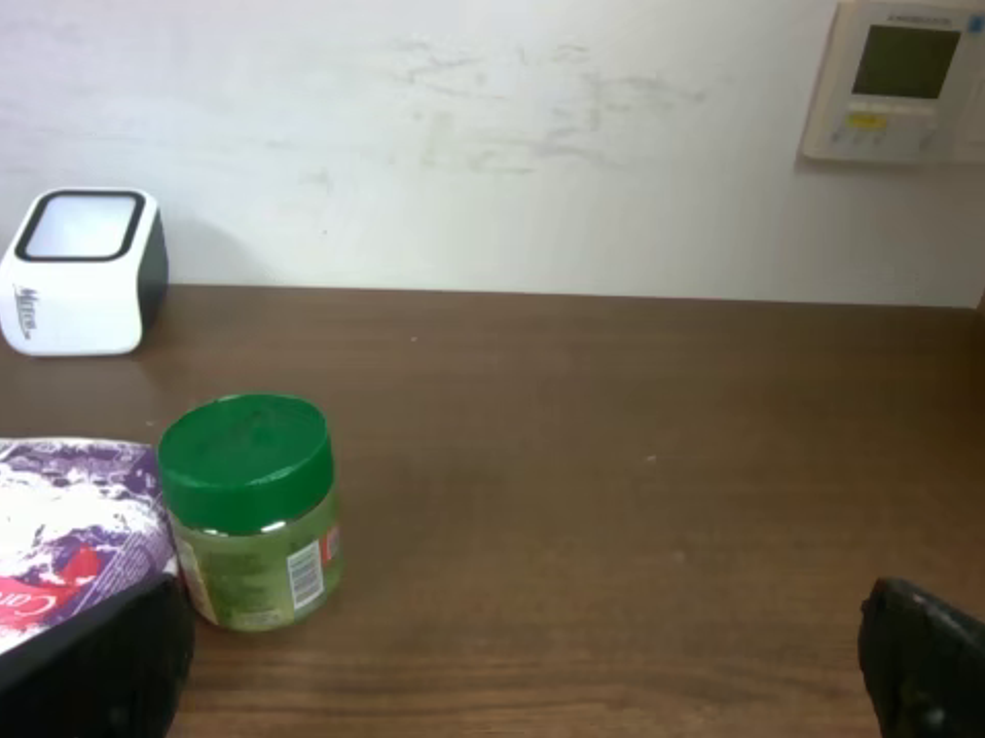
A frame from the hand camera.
With the camera looking straight north, which compass direction, east or west, leads from the purple-and-white packet seen at 15,523 toward the green-capped jar? Answer: east
For a person standing opposite the camera and facing it, which side of the purple-and-white packet seen at 15,523 is the green-capped jar on from their point of view, left or right? Answer: left
